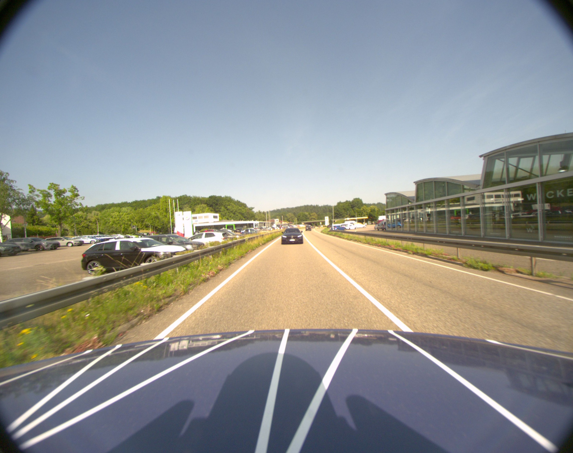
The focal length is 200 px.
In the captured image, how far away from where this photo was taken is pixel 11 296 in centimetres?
649

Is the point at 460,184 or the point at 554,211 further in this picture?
the point at 460,184

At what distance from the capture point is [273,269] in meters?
8.04

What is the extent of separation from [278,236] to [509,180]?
24.9 meters

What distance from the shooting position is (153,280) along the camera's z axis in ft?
14.9

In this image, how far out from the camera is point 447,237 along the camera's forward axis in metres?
18.5

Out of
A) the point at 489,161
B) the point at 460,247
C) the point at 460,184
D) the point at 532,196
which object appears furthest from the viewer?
the point at 460,184

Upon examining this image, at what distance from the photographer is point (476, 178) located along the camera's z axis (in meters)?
18.3

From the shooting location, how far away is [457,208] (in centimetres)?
2542

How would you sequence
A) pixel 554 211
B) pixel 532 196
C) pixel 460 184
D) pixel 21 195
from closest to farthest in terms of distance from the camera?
pixel 554 211 < pixel 532 196 < pixel 460 184 < pixel 21 195

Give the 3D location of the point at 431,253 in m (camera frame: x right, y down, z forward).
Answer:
(6.69, 1.13, 9.33)

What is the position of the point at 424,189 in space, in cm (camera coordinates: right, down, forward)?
(1629, -465, 2398)

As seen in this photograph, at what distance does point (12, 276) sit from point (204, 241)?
9.32 m

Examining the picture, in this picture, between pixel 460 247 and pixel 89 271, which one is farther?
pixel 89 271

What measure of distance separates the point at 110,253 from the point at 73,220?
52945 mm

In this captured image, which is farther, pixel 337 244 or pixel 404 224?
pixel 404 224

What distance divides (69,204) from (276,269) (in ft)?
177

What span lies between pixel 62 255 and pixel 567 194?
120 feet

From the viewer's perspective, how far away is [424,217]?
24077 mm

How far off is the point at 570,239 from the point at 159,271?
63.4ft

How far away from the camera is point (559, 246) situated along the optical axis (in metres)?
10.9

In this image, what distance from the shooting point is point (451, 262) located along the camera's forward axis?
7.67 metres

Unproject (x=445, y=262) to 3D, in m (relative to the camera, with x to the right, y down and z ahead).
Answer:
(6.27, 1.32, 7.99)
